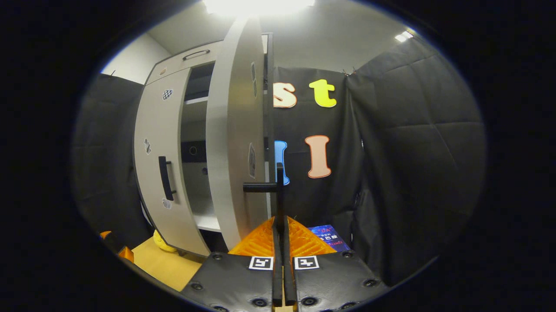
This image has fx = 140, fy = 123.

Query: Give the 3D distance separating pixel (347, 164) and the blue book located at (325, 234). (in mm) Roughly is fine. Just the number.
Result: 569
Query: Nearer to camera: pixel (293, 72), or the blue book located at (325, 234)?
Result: blue book located at (325, 234)
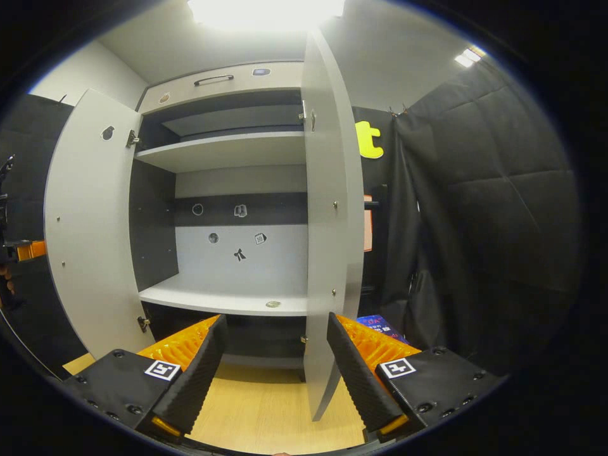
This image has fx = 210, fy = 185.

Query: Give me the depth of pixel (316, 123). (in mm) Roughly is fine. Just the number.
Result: 269
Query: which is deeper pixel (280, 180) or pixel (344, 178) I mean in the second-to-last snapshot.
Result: pixel (344, 178)
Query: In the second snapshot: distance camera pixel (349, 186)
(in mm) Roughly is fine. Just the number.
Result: 166
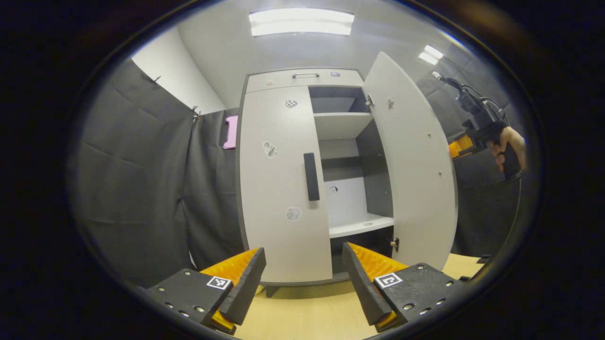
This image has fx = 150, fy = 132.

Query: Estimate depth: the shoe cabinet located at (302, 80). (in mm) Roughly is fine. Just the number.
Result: 512
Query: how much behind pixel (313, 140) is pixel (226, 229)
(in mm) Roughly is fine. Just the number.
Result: 472
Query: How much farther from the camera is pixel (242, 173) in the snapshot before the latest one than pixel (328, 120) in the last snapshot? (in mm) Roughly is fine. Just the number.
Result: 142
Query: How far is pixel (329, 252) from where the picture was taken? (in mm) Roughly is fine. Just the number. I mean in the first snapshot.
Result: 69
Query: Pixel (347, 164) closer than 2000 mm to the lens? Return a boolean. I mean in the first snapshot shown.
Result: true
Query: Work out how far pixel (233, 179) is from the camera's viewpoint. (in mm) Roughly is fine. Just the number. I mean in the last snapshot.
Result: 1002
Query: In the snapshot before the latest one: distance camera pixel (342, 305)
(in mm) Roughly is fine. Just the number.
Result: 175
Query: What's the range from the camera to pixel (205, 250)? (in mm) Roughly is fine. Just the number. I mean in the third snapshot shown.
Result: 837
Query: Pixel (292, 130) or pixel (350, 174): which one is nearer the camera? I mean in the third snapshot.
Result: pixel (292, 130)
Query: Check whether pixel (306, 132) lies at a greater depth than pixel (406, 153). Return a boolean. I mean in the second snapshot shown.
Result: false
